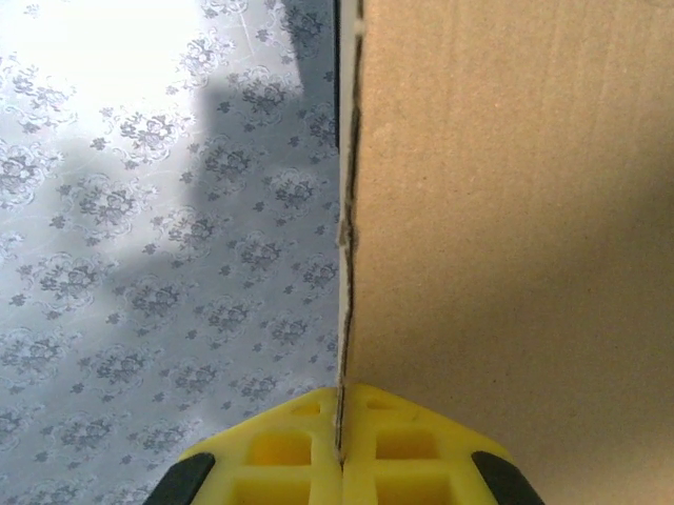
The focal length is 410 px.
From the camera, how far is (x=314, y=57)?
469 mm

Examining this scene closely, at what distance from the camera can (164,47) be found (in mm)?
402

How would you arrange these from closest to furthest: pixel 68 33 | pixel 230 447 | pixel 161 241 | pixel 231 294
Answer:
1. pixel 230 447
2. pixel 68 33
3. pixel 161 241
4. pixel 231 294

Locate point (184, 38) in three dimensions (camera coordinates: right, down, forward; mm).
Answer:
(-154, -215, 407)

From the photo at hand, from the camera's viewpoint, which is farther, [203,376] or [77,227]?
[203,376]

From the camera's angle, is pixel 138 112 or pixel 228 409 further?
pixel 228 409

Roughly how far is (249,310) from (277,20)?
0.34 m

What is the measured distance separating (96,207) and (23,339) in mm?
153

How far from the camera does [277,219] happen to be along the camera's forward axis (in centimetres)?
50.2

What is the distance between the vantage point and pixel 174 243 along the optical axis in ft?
1.50

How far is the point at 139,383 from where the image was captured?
18.84 inches

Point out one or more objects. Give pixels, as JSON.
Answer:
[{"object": "wall", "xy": [507, 263]}]

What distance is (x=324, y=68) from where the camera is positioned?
477 mm

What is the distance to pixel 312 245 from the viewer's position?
0.53 metres

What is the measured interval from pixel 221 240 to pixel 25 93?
224 mm

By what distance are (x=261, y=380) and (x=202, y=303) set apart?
14.1 cm

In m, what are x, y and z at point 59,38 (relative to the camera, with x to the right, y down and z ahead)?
(-0.250, -0.193, 0.365)

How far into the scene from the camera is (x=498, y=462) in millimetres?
61
